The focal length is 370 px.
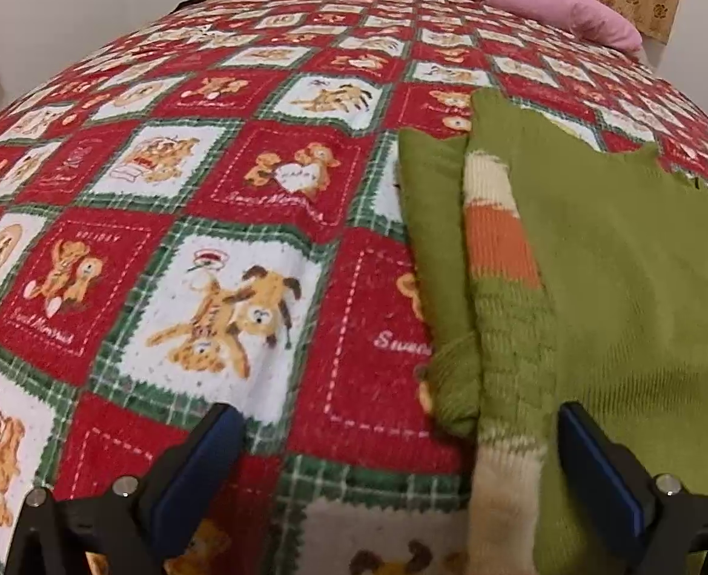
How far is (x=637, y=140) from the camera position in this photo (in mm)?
255

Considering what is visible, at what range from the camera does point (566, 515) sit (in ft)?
0.24

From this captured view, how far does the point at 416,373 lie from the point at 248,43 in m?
0.43

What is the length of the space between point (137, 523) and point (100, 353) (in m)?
0.09

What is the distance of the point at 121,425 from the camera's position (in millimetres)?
103

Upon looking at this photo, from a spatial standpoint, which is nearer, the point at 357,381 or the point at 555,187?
the point at 357,381

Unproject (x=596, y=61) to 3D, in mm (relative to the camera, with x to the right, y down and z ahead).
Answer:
(471, -466, 521)

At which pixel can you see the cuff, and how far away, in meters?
[509, 511], 0.072 meters

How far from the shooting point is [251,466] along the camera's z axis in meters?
0.10

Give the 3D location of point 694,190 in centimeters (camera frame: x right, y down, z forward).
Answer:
(27.9, -8.6, 20.3)

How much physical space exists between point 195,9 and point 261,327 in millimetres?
1034

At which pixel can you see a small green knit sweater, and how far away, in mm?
(662,282), 130 mm

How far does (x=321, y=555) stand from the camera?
0.08m

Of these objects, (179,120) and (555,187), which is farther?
(179,120)

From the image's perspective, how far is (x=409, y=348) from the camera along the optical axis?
4.82 inches

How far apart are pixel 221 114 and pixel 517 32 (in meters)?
0.63

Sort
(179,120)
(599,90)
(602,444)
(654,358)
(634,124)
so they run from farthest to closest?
(599,90)
(634,124)
(179,120)
(654,358)
(602,444)

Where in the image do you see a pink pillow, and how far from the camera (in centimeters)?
[555, 6], 70.2 centimeters

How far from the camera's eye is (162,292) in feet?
0.46

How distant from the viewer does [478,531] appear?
0.232 feet
